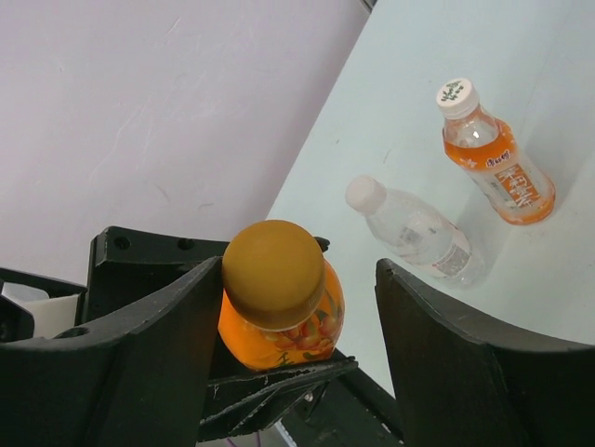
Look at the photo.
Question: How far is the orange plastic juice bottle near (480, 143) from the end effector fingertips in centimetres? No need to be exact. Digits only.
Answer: 24

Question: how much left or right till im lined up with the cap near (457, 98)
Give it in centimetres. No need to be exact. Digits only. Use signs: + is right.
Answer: +13

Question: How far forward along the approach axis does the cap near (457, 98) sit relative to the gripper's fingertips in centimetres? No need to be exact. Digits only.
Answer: 18

